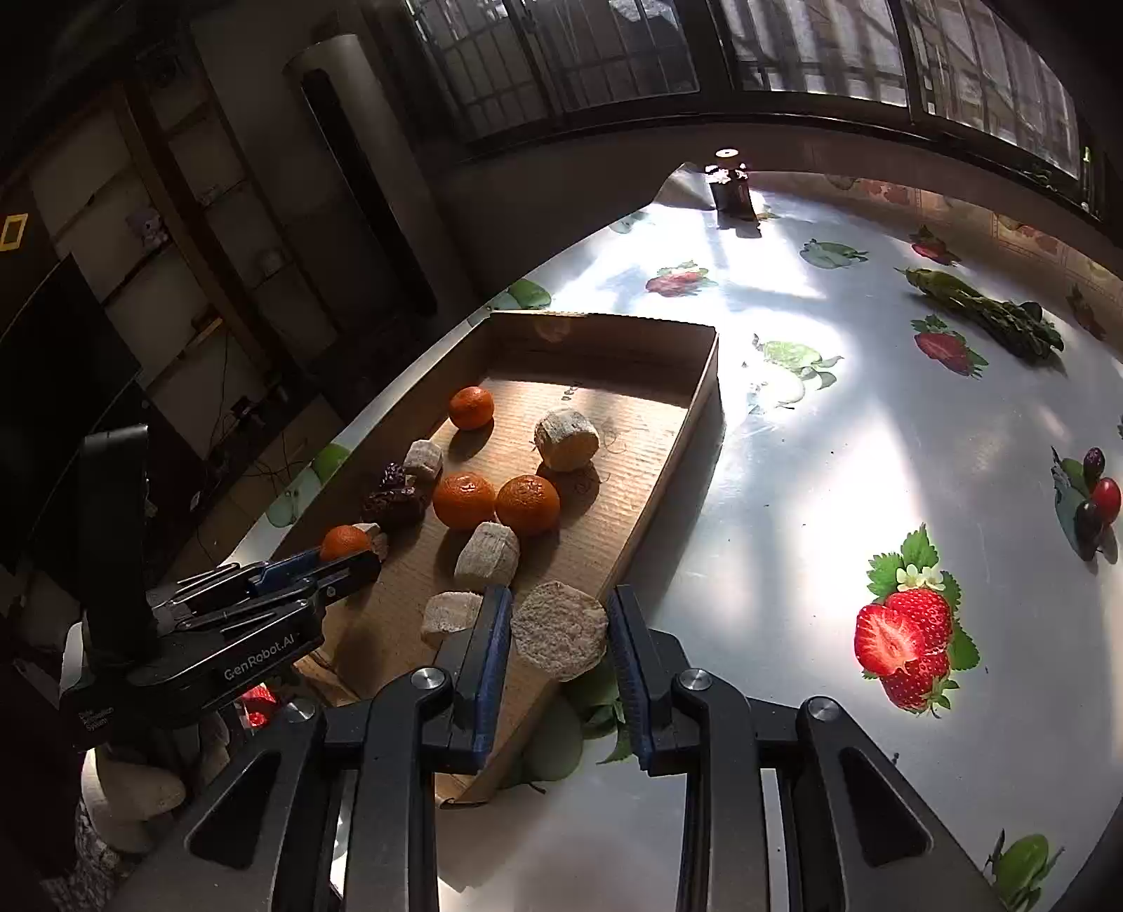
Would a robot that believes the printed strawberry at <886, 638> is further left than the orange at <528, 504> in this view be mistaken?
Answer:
Yes.
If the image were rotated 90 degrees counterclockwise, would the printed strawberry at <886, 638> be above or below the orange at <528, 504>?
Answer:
Above.
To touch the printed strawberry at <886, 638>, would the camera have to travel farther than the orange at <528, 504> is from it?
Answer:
No.
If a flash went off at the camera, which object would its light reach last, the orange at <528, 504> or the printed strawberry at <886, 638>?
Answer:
The orange.
